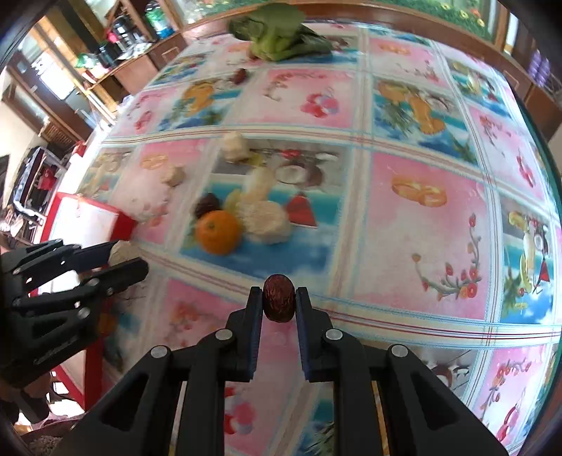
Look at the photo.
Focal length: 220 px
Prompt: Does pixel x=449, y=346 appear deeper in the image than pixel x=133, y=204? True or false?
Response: false

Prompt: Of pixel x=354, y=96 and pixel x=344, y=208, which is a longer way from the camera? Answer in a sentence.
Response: In this photo, of pixel x=354, y=96 and pixel x=344, y=208, the more distant one is pixel x=354, y=96.

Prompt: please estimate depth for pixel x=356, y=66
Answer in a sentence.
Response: The picture puts pixel x=356, y=66 at a depth of 218 millimetres.

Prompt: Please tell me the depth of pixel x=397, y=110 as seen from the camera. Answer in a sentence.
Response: Pixel x=397, y=110 is at a depth of 179 millimetres.

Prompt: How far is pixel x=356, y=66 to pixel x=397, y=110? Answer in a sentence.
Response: Pixel x=356, y=66 and pixel x=397, y=110 sit about 112 millimetres from each other.

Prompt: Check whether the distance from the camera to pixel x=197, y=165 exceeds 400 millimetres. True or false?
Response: false

